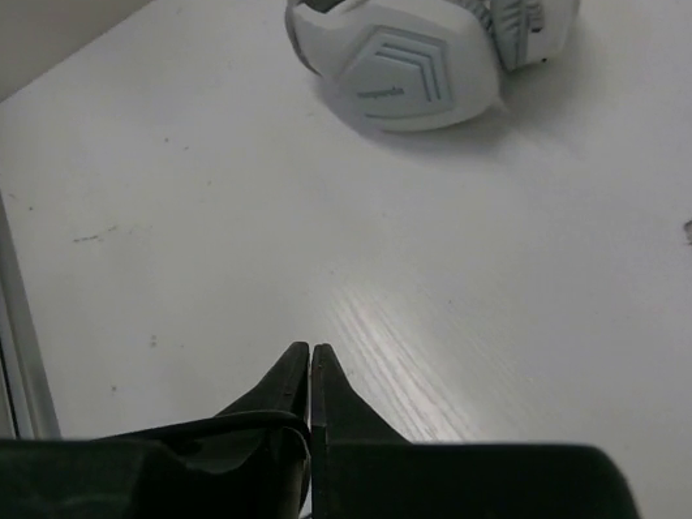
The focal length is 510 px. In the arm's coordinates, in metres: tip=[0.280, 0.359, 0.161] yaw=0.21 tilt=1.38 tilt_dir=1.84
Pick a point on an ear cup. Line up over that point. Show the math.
Ear cup: at (508, 18)
Going straight down, the gripper lands at: (399, 452)
Gap right in the image ≈ 0.090 m
Gap up in the image ≈ 0.217 m
Image right, in the arm's axes = (cos(yaw), sin(yaw)) = (cos(0.21), sin(0.21)) = (0.978, 0.208)
Image up, in the arm's axes = (-sin(yaw), cos(yaw)) = (-0.208, 0.978)
Move = gap right × image right + gap up × image up = 0.090 × (0.978, 0.208) + 0.217 × (-0.208, 0.978) = (0.043, 0.231) m
Target = tip + move = (0.280, 0.359) + (0.043, 0.231) = (0.323, 0.590) m
Length of the move = √(0.043² + 0.231²) = 0.235 m
Already lined up (within 0.02 m)? 0.235 ≥ 0.02, so no
